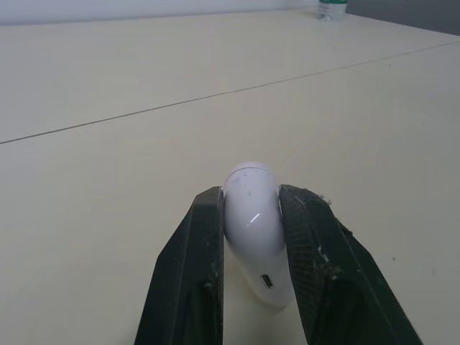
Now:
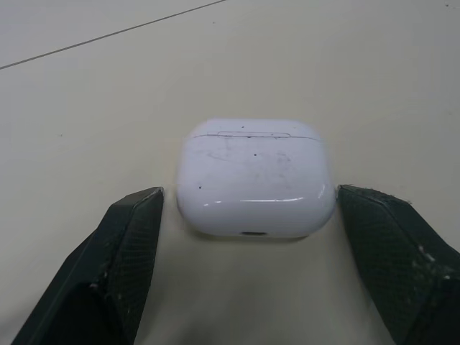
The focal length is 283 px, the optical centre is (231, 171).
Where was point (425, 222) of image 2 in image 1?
on the gripper
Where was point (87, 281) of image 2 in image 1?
on the gripper
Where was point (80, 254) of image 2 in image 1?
on the gripper
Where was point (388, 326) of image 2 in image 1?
on the gripper
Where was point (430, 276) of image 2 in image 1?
on the gripper
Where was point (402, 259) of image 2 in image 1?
on the gripper
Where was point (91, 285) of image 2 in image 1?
on the gripper
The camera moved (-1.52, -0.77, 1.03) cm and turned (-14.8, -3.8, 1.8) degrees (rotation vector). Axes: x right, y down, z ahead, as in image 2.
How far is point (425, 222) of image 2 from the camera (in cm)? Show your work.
Match in image 1: it moves with the camera, so can't triangulate
Depth ≈ 6.6 cm
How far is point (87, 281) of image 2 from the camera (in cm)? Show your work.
Match in image 1: it moves with the camera, so can't triangulate
Depth ≈ 5.6 cm
